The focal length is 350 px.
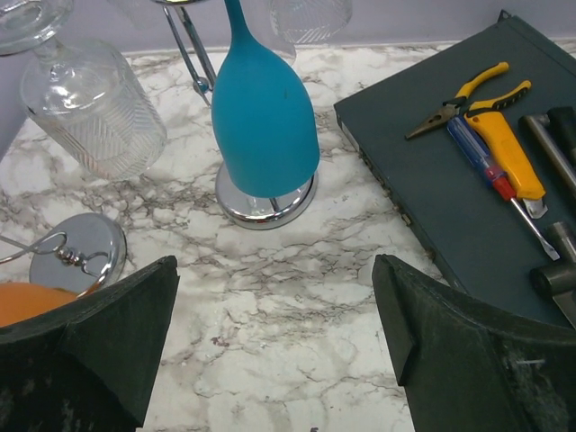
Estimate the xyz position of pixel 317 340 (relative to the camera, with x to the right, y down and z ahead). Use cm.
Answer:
(3.1, 14.1, 40.6)

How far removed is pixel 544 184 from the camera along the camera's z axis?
1.245 feet

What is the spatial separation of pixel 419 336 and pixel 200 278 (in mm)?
402

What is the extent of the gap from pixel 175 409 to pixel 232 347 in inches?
3.73

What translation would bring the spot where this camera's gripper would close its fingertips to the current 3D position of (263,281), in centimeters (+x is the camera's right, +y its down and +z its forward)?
(-2.9, 6.0, 30.1)

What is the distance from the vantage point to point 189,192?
0.533m

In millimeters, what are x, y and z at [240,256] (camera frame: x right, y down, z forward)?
(-67, 51, 470)

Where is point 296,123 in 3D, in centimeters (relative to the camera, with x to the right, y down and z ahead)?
(0.4, -6.6, 24.7)

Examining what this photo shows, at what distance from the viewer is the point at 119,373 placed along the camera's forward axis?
0.099 m

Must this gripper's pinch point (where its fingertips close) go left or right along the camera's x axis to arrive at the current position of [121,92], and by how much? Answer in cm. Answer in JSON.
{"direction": "left", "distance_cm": 9.8}

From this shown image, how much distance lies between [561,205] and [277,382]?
36.1cm

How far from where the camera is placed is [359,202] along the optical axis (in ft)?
1.536

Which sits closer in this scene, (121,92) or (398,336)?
(398,336)

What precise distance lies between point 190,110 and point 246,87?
0.420 meters

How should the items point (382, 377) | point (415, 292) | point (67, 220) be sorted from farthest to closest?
1. point (67, 220)
2. point (382, 377)
3. point (415, 292)

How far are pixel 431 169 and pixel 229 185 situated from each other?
0.870 feet

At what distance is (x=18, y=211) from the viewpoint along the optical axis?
59.0 centimetres

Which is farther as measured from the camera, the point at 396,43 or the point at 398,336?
the point at 396,43

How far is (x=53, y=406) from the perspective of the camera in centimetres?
7.3

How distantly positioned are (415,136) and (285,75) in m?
0.260

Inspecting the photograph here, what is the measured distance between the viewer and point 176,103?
621 millimetres

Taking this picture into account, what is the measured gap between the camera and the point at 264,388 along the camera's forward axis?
396 millimetres

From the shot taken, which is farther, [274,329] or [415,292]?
[274,329]

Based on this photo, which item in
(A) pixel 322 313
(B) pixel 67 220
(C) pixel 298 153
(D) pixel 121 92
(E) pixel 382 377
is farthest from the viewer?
(B) pixel 67 220

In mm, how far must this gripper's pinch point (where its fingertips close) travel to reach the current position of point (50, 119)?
165

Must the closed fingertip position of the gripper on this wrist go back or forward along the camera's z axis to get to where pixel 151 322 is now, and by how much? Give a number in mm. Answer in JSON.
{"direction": "back", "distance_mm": 29}

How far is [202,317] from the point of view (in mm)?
446
